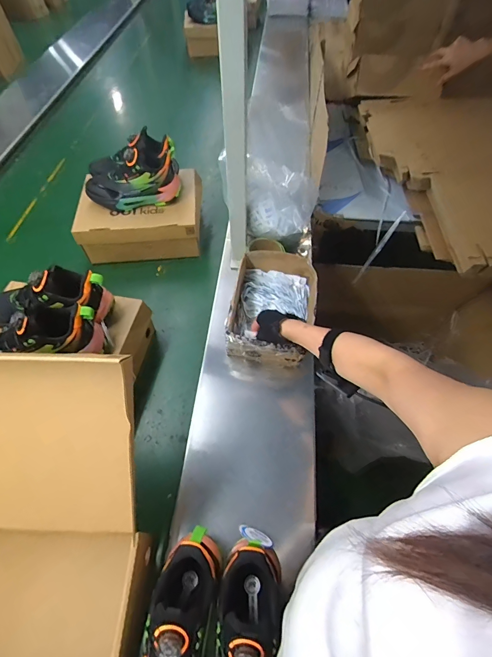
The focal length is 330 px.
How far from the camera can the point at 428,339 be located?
139.6 cm

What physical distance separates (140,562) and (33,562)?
24.0 centimetres

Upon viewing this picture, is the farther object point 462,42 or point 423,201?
point 462,42

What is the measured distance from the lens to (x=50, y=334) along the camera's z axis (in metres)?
0.532

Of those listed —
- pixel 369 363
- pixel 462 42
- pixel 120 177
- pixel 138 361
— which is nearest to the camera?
pixel 369 363

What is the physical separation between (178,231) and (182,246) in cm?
4.8

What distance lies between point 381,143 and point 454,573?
1290mm

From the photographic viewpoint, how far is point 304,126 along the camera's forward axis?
0.802 meters

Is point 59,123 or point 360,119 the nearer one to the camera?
point 360,119

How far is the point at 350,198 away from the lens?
1067 mm

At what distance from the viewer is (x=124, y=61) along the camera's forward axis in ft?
5.839

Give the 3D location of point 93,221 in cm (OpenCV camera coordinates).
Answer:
(-37.6, -26.4, 82.0)

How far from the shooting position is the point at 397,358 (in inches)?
16.59

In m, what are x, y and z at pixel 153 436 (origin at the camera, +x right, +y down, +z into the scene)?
(-0.183, 0.213, 0.657)

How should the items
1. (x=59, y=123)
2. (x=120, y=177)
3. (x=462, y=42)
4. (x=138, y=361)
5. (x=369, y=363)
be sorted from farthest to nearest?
(x=59, y=123) → (x=462, y=42) → (x=120, y=177) → (x=138, y=361) → (x=369, y=363)

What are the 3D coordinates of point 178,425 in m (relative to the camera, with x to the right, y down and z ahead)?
(-0.134, 0.194, 0.664)

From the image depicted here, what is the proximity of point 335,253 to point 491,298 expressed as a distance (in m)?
0.502

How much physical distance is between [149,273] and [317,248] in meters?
0.548

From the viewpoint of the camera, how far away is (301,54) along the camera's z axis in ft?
5.935

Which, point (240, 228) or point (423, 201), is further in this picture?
point (423, 201)

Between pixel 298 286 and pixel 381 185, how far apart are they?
53.8cm

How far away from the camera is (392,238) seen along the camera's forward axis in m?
1.006

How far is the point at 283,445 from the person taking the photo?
66.2 centimetres
